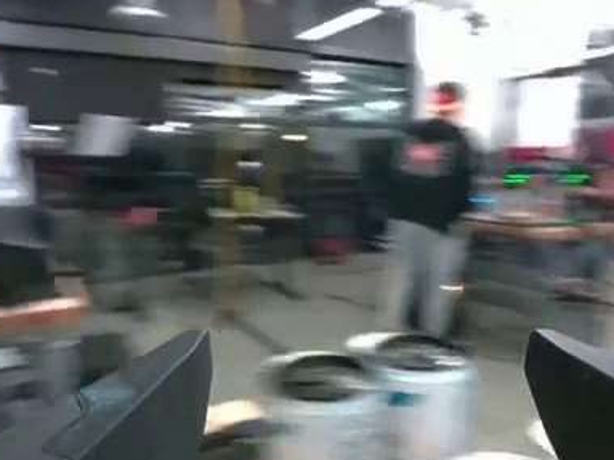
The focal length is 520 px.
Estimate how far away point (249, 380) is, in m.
2.900
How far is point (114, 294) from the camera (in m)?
3.962
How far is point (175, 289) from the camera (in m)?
4.251
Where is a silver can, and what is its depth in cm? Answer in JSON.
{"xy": [324, 398], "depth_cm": 23.4}
